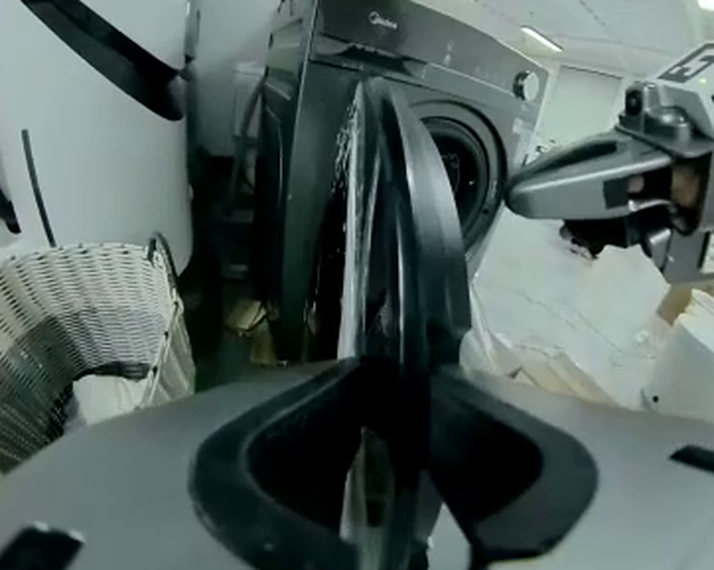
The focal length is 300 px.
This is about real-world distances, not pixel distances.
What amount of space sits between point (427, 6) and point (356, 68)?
6.35 inches

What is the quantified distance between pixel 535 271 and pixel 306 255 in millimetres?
2205

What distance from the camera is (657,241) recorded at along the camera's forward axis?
14.6 cm

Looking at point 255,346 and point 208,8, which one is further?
point 208,8

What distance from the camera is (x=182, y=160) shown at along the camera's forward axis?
1.853ft

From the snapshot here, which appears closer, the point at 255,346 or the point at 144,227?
the point at 144,227

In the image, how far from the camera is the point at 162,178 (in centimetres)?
49.0

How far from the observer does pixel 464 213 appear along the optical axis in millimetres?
713

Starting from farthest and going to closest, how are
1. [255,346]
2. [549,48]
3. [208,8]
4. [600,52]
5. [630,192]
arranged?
[549,48] > [600,52] > [208,8] > [255,346] > [630,192]

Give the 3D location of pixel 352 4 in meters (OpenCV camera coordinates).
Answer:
(-0.016, -0.396, 0.308)

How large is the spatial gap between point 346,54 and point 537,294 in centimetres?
207.8

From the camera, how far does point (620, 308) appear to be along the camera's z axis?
1946mm

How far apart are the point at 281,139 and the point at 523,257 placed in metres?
2.385

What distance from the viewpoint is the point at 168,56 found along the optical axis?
1.236 feet

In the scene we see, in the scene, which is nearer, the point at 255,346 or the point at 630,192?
the point at 630,192

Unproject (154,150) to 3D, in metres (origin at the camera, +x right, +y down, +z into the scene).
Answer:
(-0.364, -0.218, 0.440)

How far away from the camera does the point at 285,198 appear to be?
1.622ft

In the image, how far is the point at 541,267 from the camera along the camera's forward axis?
7.322ft

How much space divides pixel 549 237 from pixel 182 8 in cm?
330.8

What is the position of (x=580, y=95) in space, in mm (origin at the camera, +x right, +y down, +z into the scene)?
(4175, -3336, 3869)

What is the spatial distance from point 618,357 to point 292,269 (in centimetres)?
207.5

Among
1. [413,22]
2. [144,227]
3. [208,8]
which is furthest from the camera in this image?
[208,8]

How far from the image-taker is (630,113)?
0.454 ft
